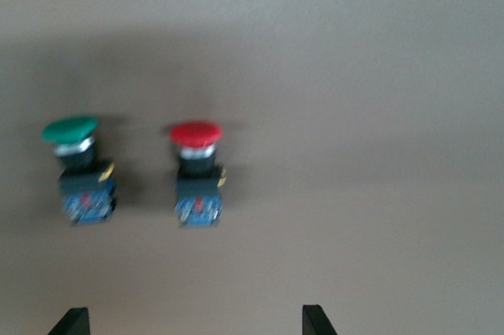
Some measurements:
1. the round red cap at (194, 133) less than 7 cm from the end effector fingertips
no
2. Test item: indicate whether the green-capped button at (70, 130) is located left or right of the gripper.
left
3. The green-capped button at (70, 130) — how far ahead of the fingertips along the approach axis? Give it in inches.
4.2 in
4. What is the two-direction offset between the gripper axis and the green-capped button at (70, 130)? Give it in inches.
3.8 in left; 3.3 in up
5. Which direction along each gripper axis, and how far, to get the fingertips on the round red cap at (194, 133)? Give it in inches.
0.3 in left; 3.2 in up; 4.5 in forward
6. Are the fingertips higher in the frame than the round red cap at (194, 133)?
no
